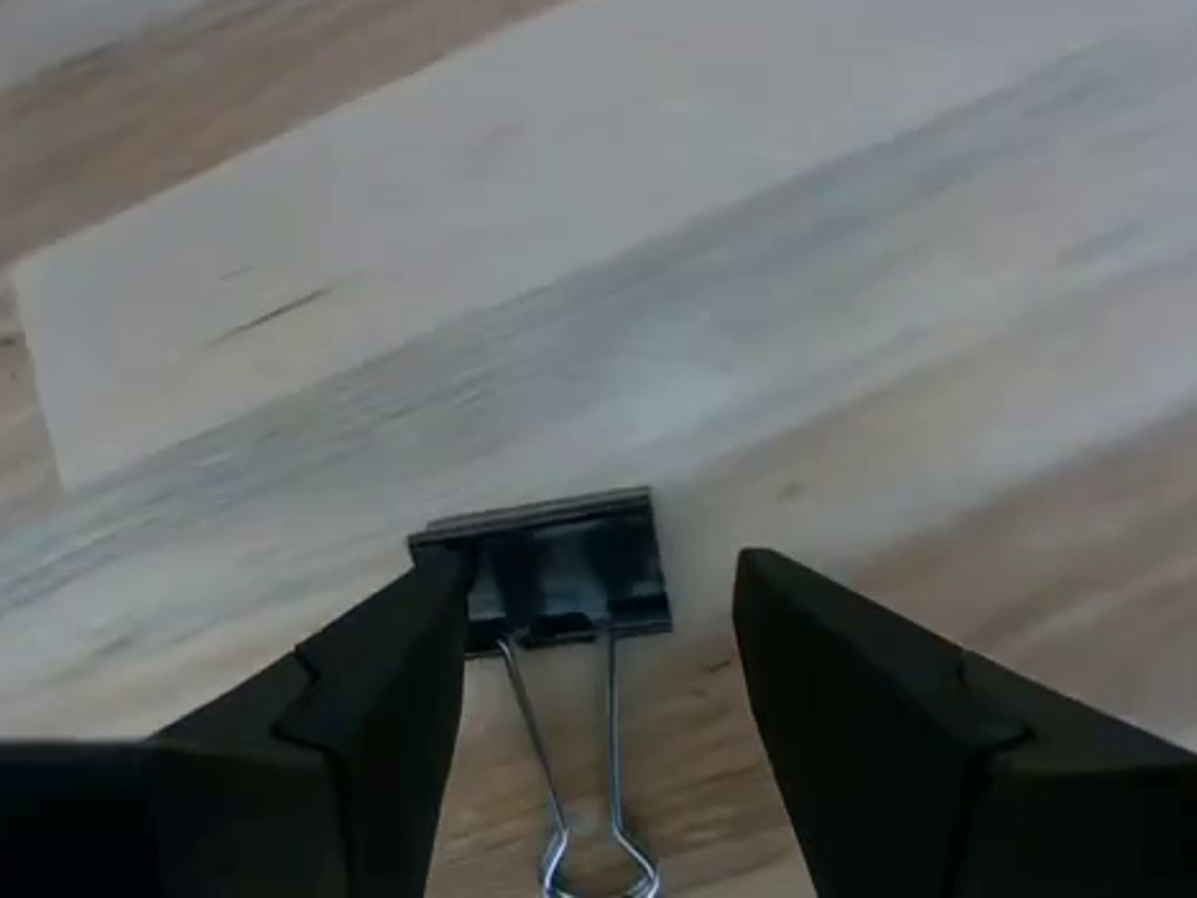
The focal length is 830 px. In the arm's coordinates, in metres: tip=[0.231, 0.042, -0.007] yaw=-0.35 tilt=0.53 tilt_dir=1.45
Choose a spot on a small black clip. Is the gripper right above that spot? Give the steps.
Small black clip: pixel (539, 562)
Spot straight below the gripper: (611, 591)
Error right in the picture ≈ -0.010 m
Error up in the picture ≈ 0.004 m
Picture right, in the arm's axes = (cos(yaw), sin(yaw)) = (cos(-0.35), sin(-0.35)) = (0.939, -0.343)
Picture up, in the arm's axes = (-sin(yaw), cos(yaw)) = (0.343, 0.939)
Move = error right × picture right + error up × picture up = -0.010 × (0.939, -0.343) + 0.004 × (0.343, 0.939) = (-0.008, 0.007) m
Goal = tip + move = (0.231, 0.042) + (-0.008, 0.007) = (0.223, 0.049) m
Distance to move = √((-0.008)² + 0.007²) = 0.011 m
Lined up (within 0.02 m)? 0.011 < 0.02, so yes
